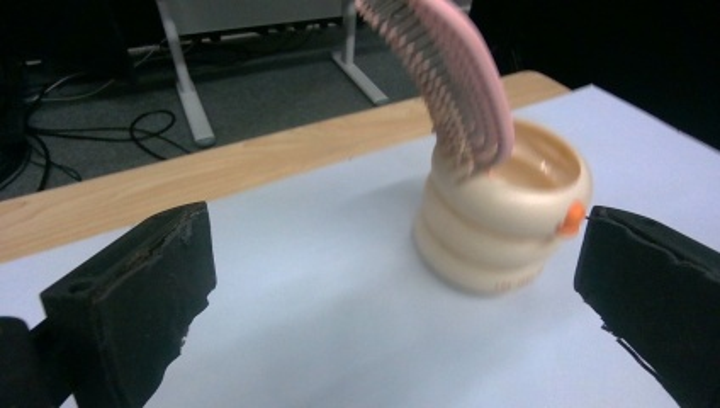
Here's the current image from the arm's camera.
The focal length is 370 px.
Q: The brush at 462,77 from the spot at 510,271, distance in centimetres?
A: 14.0 cm
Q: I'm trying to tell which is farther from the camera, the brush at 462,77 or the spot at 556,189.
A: the spot at 556,189
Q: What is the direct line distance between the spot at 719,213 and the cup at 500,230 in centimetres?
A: 29.5 cm
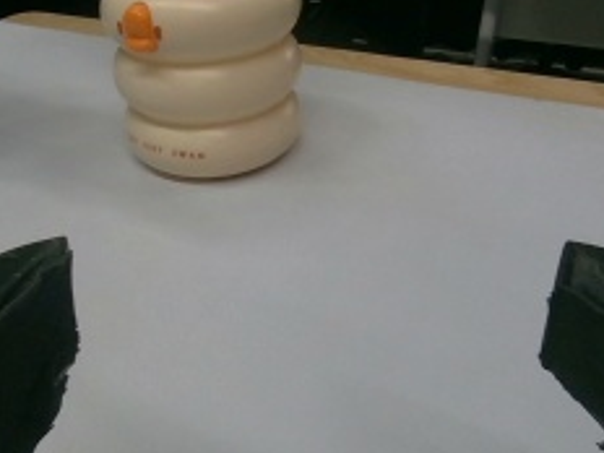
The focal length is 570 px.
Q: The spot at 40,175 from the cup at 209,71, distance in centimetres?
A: 12.2 cm
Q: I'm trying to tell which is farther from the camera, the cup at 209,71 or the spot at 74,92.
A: the spot at 74,92
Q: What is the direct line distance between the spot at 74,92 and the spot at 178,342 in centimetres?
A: 27.8 cm
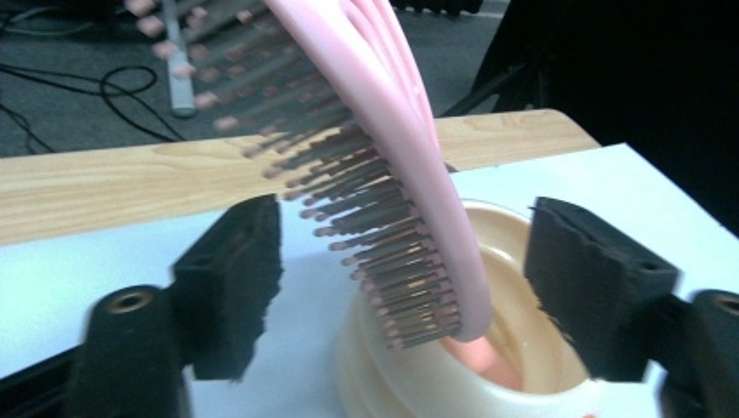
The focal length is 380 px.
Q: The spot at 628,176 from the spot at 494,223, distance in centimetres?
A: 30.3 cm
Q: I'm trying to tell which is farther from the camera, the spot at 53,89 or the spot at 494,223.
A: the spot at 53,89
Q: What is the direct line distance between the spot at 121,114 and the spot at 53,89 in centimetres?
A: 23.3 cm
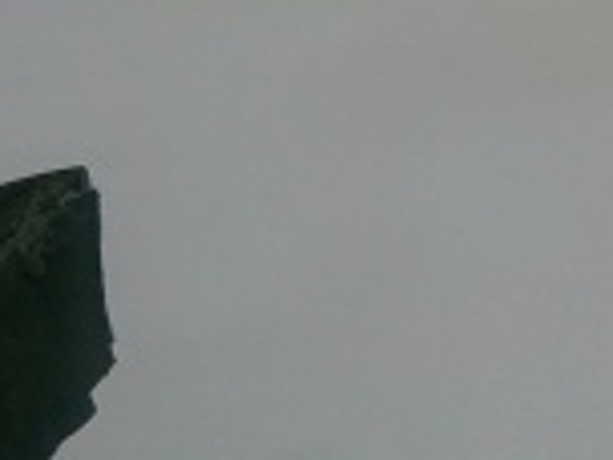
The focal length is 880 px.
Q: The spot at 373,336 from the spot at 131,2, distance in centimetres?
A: 21.3 cm
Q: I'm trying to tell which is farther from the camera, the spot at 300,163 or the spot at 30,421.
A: the spot at 300,163
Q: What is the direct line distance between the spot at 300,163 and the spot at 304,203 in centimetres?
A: 2.1 cm
